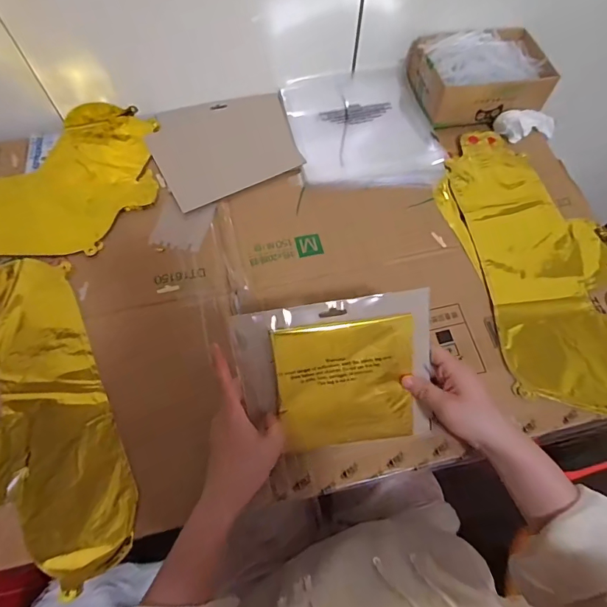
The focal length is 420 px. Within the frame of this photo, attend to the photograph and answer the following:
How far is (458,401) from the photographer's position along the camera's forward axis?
1.344ft

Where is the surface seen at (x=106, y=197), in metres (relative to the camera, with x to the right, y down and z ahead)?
(-0.276, -0.148, 0.588)

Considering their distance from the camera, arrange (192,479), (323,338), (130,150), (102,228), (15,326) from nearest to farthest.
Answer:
1. (323,338)
2. (192,479)
3. (15,326)
4. (102,228)
5. (130,150)

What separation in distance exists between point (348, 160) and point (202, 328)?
0.500m

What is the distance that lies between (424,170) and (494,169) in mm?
101

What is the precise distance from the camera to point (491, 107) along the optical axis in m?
0.647

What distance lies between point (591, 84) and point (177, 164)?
118.8cm

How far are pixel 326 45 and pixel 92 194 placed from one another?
0.427m

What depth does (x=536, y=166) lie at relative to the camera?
2.094ft

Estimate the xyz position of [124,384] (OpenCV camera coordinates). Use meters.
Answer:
(-0.201, 0.091, 0.472)

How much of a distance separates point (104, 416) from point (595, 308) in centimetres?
61.6

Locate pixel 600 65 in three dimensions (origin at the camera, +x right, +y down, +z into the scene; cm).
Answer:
(78.0, -62.3, 110.0)

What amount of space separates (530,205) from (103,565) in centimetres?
68.2

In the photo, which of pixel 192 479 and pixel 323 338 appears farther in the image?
pixel 192 479

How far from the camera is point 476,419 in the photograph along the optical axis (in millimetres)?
407

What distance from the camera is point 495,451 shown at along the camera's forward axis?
0.407 metres

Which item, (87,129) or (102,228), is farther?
(87,129)

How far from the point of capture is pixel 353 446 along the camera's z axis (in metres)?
0.457

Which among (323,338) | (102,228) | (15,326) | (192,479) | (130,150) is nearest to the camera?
(323,338)

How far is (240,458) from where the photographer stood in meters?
0.386

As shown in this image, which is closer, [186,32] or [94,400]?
[94,400]

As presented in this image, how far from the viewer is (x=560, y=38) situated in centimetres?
112.5

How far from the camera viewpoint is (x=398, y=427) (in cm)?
45.5
